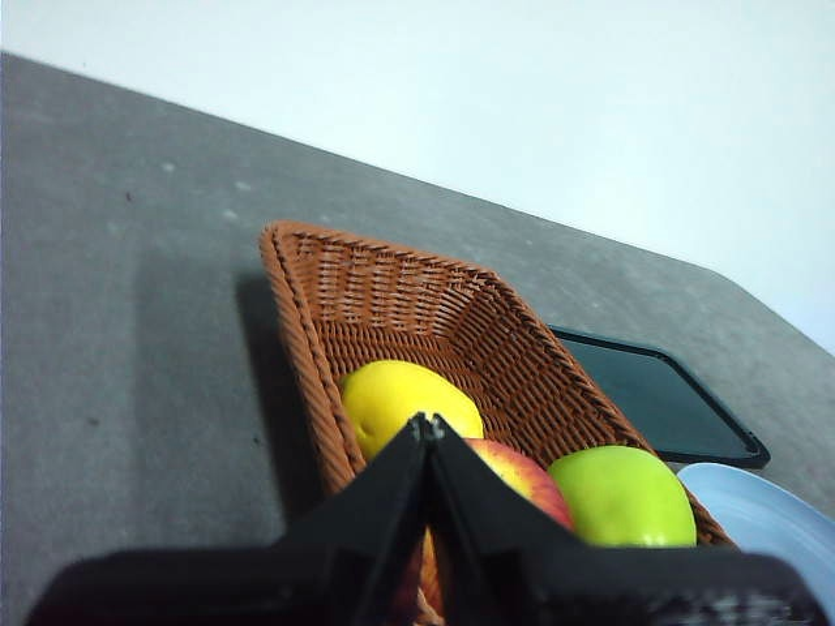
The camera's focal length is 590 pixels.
Q: Is the brown woven wicker basket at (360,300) within 40 millimetres of the gripper's line of approach?
(A) Yes
(B) No
A: B
Q: Under 200 millimetres from my fingertips to the lemon?
(A) No
(B) Yes
A: B
Q: to point at the plate at (763,518) how must the gripper move in left right and up down
(A) left by 246 millimetres, up by 223 millimetres
(B) left by 246 millimetres, down by 223 millimetres
(C) right by 246 millimetres, down by 223 millimetres
(D) right by 246 millimetres, up by 223 millimetres
A: C
